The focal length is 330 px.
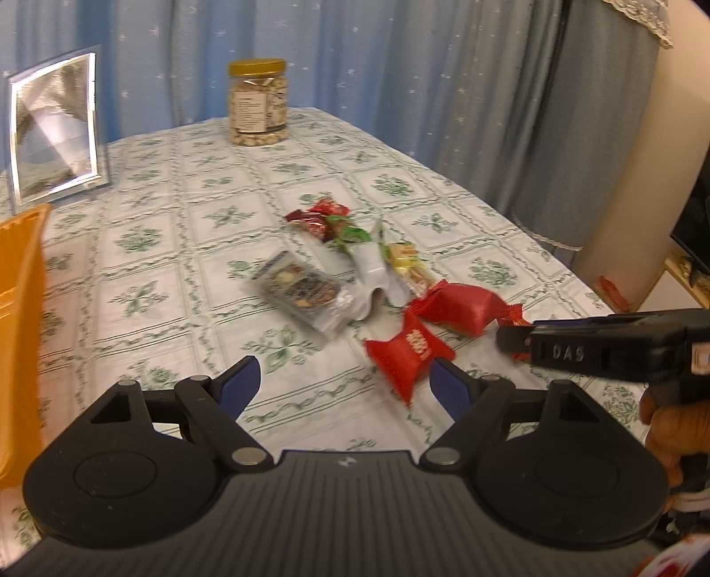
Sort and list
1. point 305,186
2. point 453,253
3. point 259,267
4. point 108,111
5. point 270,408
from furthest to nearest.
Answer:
point 108,111
point 305,186
point 453,253
point 259,267
point 270,408

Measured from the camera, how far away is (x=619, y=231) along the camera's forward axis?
1047mm

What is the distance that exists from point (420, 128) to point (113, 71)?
81.9cm

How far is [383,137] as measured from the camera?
3.079 feet

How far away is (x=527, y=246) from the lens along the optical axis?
337mm

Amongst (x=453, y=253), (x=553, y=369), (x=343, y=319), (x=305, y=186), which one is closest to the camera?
(x=553, y=369)

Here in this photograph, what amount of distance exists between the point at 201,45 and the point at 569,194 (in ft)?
4.056

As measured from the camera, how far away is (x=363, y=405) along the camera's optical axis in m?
0.188

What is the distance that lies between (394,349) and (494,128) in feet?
3.872

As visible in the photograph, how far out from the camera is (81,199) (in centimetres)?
32.5

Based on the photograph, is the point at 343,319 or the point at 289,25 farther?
the point at 289,25

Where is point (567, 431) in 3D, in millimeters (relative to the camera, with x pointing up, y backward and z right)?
(-35, -59, 52)

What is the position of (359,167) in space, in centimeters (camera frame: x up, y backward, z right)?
(15.5, -43.3, 1.8)

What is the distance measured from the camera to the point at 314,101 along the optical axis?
2.407 ft

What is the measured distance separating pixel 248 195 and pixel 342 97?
0.635 meters

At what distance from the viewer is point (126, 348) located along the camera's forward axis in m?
0.195

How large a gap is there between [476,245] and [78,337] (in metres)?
0.379

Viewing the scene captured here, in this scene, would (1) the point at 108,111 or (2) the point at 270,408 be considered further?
(1) the point at 108,111

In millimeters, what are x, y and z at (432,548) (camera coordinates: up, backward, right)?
(-41, -37, 13)

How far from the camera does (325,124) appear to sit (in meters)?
0.583

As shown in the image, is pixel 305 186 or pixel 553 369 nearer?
pixel 553 369

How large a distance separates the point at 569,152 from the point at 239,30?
108.4 cm

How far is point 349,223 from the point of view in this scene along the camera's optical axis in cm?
31.5
